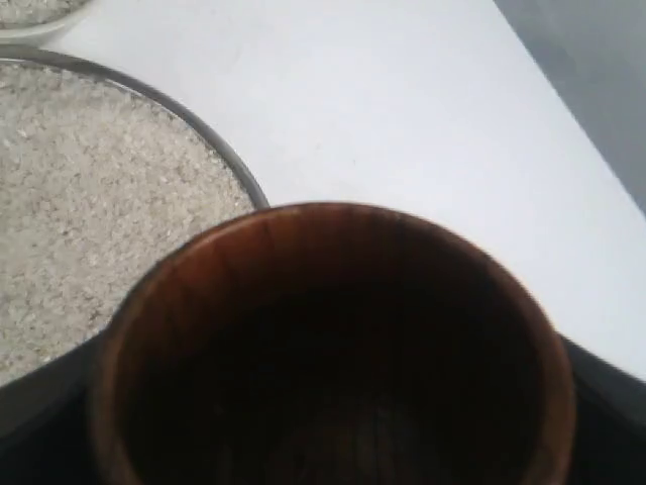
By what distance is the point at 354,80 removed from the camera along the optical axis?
0.374 m

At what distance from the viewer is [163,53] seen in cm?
30.4

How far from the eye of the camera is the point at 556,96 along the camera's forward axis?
491 mm

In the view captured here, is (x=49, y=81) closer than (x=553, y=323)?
Yes

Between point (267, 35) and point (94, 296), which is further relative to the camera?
point (267, 35)

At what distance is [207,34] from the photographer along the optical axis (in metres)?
0.323

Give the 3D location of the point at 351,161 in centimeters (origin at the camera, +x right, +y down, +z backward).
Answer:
(2.1, -4.3, -35.0)

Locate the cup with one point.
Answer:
(333, 343)

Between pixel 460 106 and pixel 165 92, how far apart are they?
0.245m

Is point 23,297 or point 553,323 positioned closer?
point 23,297

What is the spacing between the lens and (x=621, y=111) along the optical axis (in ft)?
1.843

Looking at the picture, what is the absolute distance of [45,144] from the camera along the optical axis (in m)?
0.253

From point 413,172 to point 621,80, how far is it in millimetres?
329

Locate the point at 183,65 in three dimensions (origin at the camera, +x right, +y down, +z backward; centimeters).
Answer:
(-8.6, -9.7, -30.8)

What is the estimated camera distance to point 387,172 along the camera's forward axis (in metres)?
0.362

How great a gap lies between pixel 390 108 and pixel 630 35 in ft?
1.030

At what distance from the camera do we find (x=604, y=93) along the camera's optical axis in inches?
22.28

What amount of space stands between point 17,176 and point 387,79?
26.2 centimetres
